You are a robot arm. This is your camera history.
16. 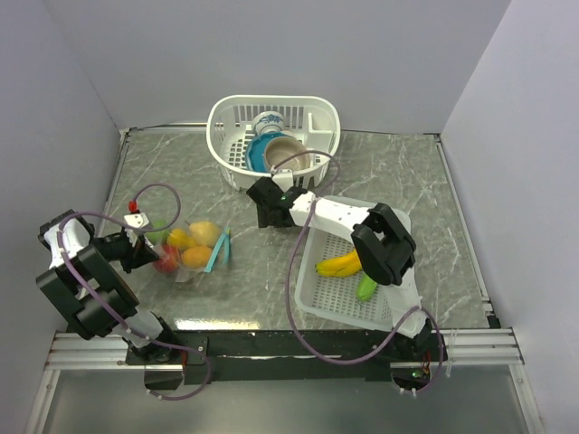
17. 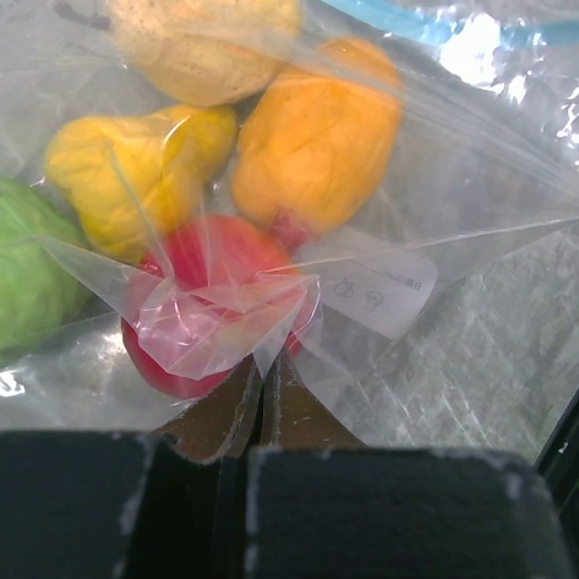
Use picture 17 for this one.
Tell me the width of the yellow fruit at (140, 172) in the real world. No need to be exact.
It measures about 7 cm.
